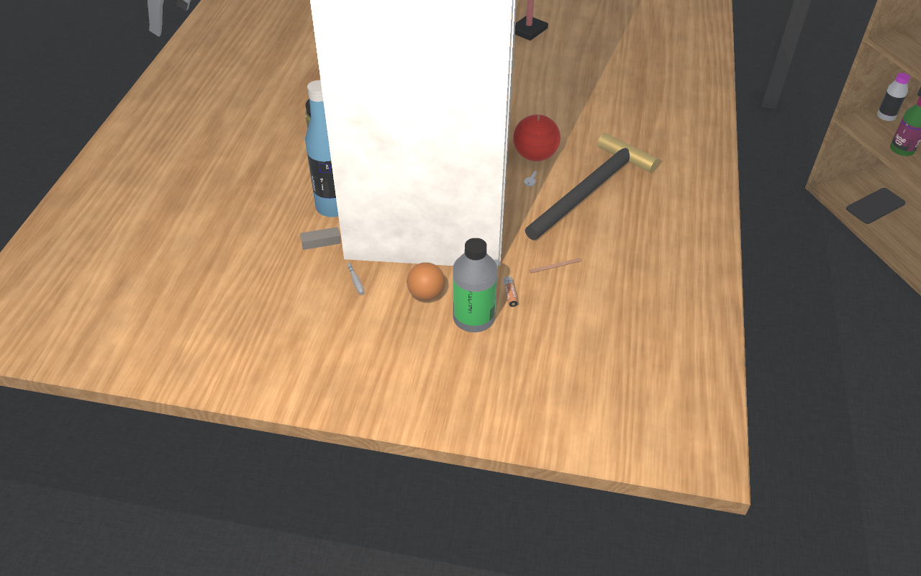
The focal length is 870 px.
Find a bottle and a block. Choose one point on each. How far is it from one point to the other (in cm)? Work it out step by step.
Bottle: pixel (474, 287), depth ≈ 118.0 cm
Block: pixel (320, 238), depth ≈ 135.6 cm
Difference across the image ≈ 25.0 cm
Depth difference = 135.6 - 118.0 = 17.6 cm
Straight-line distance = sqrt(difference across the image^2 + depth difference^2) = sqrt(25.0^2 + 17.6^2) = 30.6 cm
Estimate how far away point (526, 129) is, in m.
1.468
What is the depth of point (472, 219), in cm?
126.8
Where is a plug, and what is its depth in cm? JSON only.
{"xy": [356, 280], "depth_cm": 130.4}
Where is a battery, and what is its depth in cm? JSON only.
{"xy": [510, 291], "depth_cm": 128.5}
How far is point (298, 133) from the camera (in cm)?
156.8
